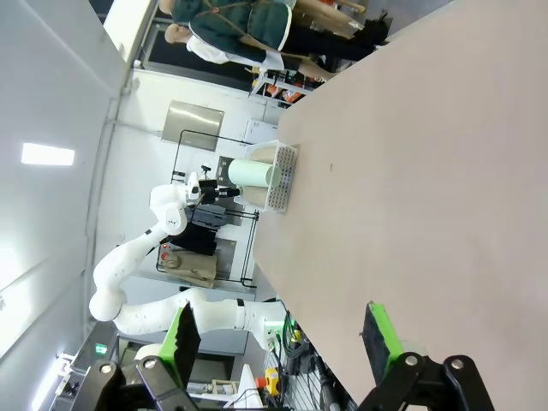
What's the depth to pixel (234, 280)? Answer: 4.40 m
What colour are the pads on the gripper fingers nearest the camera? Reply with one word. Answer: Green
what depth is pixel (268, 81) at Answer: 2.90 m
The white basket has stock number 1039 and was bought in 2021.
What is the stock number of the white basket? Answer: The white basket's stock number is 1039.
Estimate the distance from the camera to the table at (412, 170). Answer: 0.40 m
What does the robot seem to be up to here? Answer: A robot arm seems to be handling a pale green item at a white basket on the table.
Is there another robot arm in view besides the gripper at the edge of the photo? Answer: Yes, a white robot arm can be seen beyond the table's edge.
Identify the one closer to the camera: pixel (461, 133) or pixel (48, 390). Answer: pixel (461, 133)
